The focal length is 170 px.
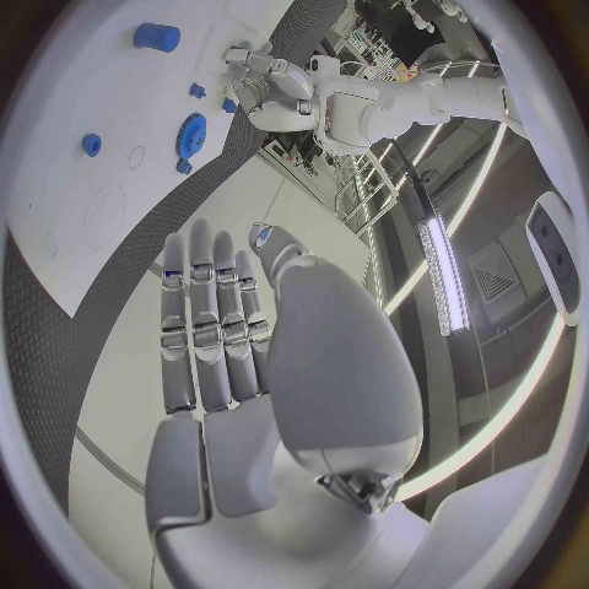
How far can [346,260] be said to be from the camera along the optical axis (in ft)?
4.339

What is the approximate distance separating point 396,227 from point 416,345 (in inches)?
64.35

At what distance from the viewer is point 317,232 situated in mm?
1288

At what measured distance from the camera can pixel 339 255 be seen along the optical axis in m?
1.308

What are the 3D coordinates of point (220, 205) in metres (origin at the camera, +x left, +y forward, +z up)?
(0.496, 1.080, 0.520)

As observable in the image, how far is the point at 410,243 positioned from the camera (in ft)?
7.271

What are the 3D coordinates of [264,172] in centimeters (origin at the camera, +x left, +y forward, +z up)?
(20.9, 126.6, 83.8)

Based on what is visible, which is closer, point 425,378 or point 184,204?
point 184,204

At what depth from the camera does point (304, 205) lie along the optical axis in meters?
1.290

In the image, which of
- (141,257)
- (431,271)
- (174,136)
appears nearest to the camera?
(174,136)

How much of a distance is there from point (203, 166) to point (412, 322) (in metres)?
2.763

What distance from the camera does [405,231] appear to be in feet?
7.647

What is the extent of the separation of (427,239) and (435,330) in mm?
1955

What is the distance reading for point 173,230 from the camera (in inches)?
13.12

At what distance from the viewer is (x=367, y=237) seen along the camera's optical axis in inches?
104.06

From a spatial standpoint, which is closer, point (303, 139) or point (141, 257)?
point (141, 257)

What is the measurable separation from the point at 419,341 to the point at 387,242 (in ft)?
4.820

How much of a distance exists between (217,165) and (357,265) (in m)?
1.248

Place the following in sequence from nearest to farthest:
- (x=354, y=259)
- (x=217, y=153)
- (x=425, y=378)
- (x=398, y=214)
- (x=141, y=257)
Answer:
(x=141, y=257) < (x=217, y=153) < (x=354, y=259) < (x=425, y=378) < (x=398, y=214)

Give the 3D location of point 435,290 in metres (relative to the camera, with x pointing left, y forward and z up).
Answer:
(-0.536, 0.473, 0.015)

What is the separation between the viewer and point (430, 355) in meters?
1.755

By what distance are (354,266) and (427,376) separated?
1.793m

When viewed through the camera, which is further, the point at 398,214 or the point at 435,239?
the point at 398,214
